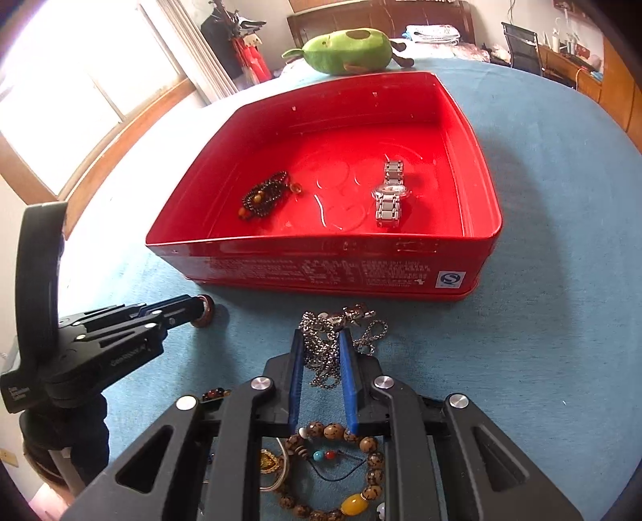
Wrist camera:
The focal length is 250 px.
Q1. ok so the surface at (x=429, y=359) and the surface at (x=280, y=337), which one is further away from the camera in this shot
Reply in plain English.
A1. Of the pair the surface at (x=429, y=359) and the surface at (x=280, y=337), the one farther out is the surface at (x=280, y=337).

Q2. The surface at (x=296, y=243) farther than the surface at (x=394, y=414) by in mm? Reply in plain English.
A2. Compared with the surface at (x=394, y=414), the surface at (x=296, y=243) is farther from the lens by 62 mm.

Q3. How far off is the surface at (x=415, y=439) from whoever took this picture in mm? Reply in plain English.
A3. Seen from the camera, the surface at (x=415, y=439) lies at a depth of 49 mm.

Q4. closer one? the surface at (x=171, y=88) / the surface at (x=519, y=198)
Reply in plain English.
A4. Of the surface at (x=171, y=88) and the surface at (x=519, y=198), nearest the camera position is the surface at (x=519, y=198).

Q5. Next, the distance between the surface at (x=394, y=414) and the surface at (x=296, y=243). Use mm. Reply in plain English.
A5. The Euclidean distance from the surface at (x=394, y=414) to the surface at (x=296, y=243) measures 89 mm.

